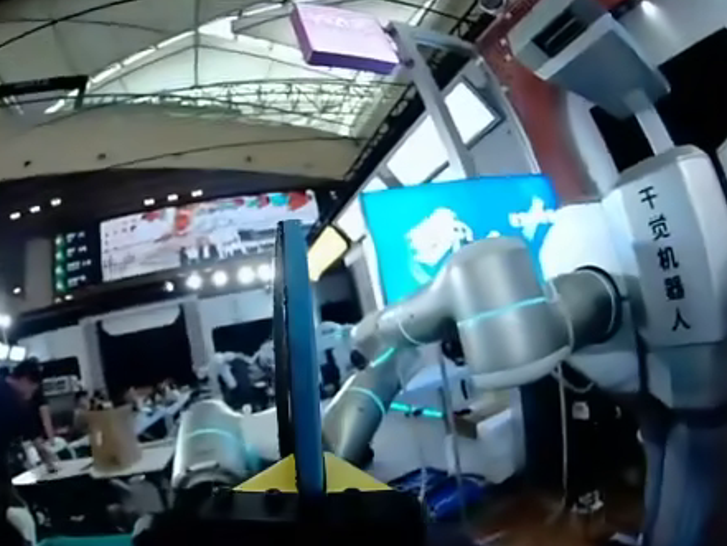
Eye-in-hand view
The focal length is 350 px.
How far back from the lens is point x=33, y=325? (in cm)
About 426.7 cm.
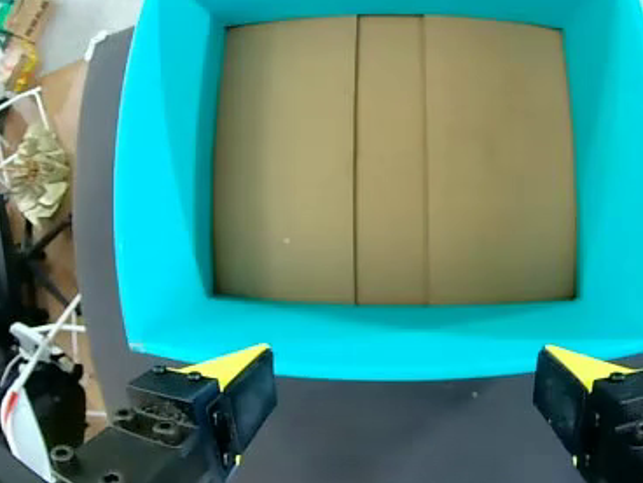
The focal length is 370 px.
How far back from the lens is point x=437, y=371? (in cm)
About 19.4 cm.
